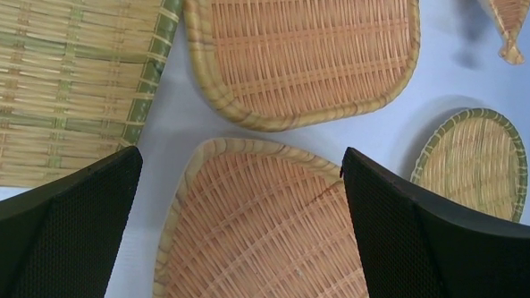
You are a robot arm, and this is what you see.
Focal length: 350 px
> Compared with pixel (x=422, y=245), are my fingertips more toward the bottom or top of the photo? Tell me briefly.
The fingertips are nearer the top of the photo than pixel (x=422, y=245).
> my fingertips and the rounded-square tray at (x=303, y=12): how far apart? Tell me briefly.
The gap from the gripper tips to the rounded-square tray at (x=303, y=12) is around 154 mm.
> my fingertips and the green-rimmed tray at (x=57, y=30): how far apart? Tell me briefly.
The gap from the gripper tips to the green-rimmed tray at (x=57, y=30) is around 135 mm.
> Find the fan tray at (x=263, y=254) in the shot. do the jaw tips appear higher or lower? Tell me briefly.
In the shot, the jaw tips appear higher than the fan tray at (x=263, y=254).
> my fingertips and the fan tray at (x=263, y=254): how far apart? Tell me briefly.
The gap from the gripper tips to the fan tray at (x=263, y=254) is around 159 mm.
